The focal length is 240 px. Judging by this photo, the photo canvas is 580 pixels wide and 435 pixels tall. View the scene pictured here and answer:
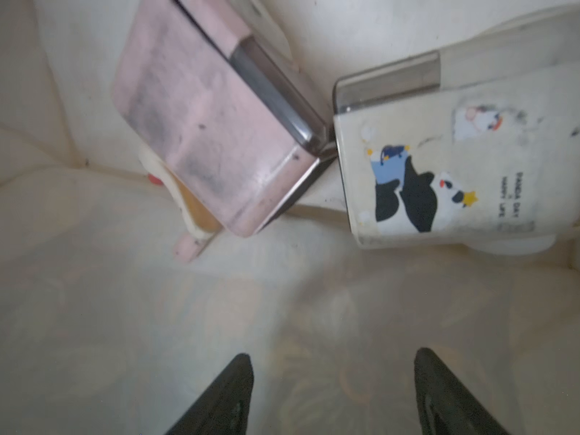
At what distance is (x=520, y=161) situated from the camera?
0.083m

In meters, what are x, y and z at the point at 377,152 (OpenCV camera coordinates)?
(0.035, -0.024, 0.096)

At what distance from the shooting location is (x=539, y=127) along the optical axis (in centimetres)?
7.8

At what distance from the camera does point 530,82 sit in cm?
7.6

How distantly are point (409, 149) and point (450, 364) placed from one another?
0.404 ft

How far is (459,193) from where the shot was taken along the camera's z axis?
0.307 feet

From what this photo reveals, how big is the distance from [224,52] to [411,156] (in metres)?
0.076

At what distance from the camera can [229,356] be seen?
0.188 metres

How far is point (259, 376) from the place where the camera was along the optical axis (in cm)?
17.4

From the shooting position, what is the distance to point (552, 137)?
0.078 metres

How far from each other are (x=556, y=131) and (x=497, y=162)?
0.059 feet

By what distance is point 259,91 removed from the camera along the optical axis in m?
0.086

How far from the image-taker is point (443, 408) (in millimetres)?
71

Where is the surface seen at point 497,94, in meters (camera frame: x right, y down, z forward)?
(0.071, -0.039, 0.080)

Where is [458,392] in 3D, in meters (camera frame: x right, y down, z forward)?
(0.049, 0.048, 0.068)
